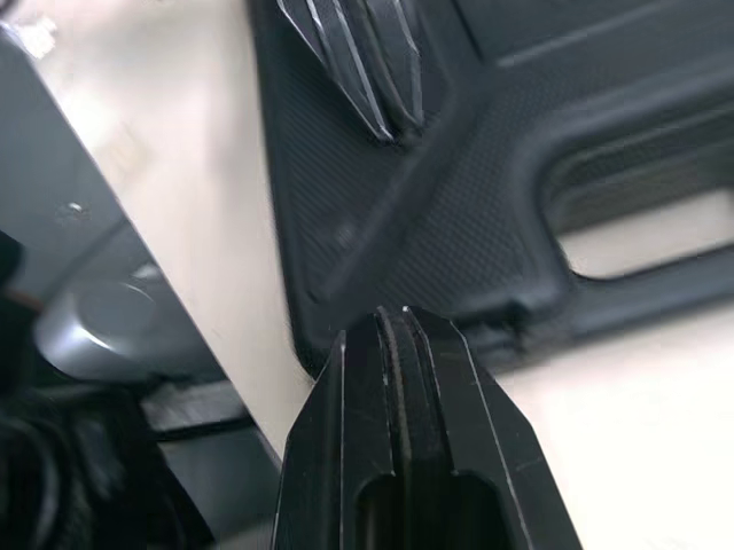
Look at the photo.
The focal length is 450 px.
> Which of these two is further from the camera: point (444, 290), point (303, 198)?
point (303, 198)
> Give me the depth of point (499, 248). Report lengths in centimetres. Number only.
10.1
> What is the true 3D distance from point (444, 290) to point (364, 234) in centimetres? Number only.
2.5
